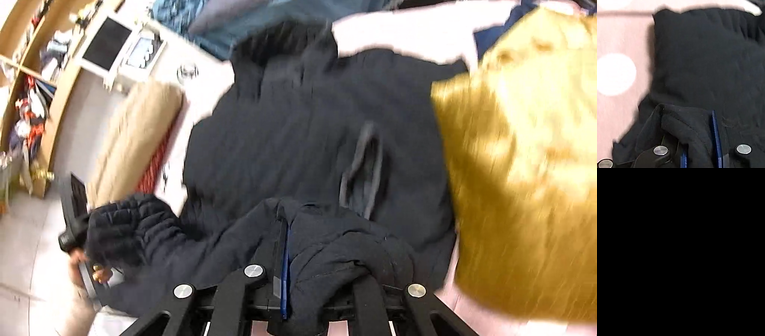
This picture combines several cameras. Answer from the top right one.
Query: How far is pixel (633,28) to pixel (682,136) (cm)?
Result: 22.1 cm
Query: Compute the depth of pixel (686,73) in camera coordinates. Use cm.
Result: 19.3 cm
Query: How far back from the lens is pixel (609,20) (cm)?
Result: 25.5 cm
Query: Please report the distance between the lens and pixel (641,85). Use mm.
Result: 242 mm
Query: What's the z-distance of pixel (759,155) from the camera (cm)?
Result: 6.8 cm
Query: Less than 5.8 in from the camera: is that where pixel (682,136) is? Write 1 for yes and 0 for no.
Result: 1
